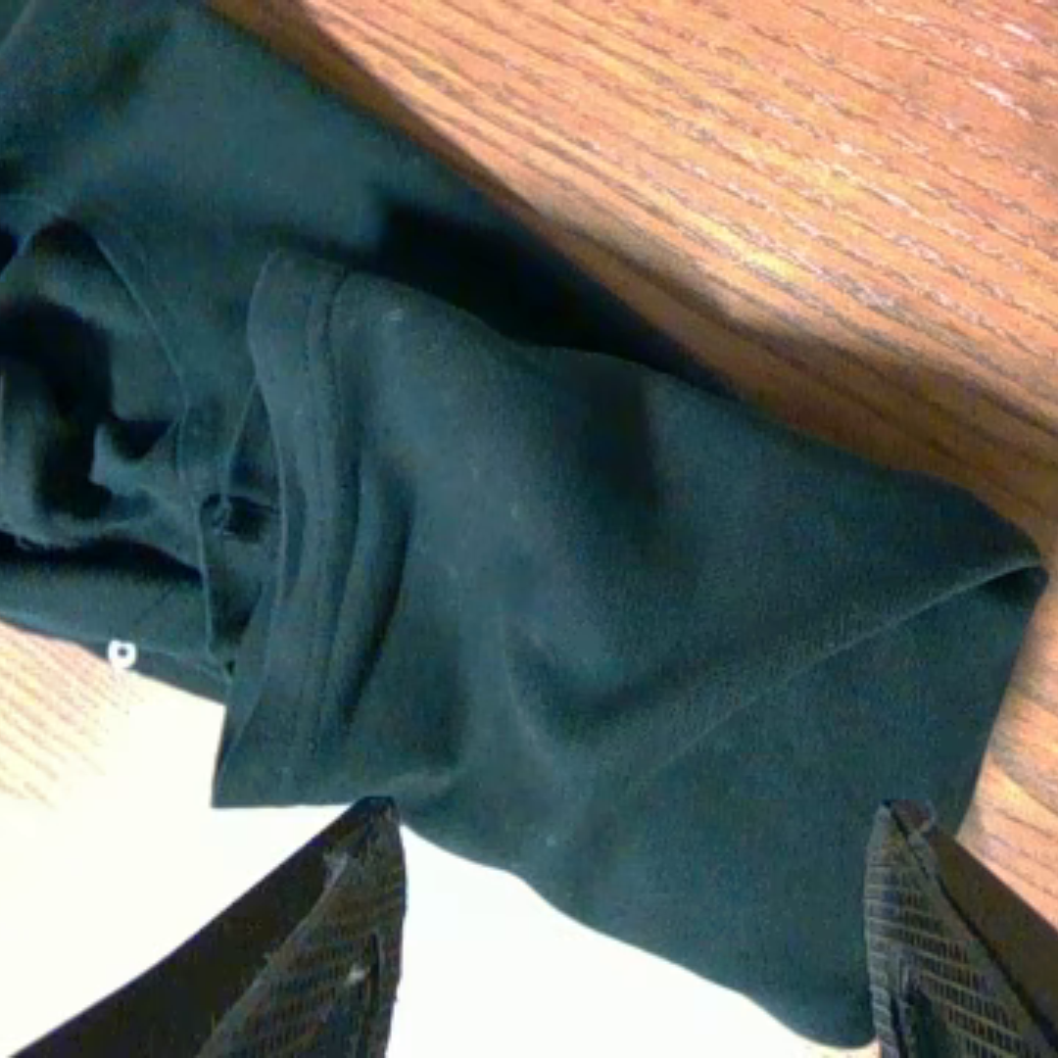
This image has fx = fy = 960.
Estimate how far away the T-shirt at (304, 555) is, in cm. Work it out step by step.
Physical span ~ 15.6 cm
Edges: (215, 776), (458, 177)
Apparent span = sqrt((458 - 215)**2 + (776 - 177)**2) = 646 px
Distance = focal length * physical span / apparent span = 960 * 15.6 / 646 = 23.2 cm
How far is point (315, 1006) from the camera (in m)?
0.075
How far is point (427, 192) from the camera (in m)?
0.235
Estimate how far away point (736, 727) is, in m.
0.208
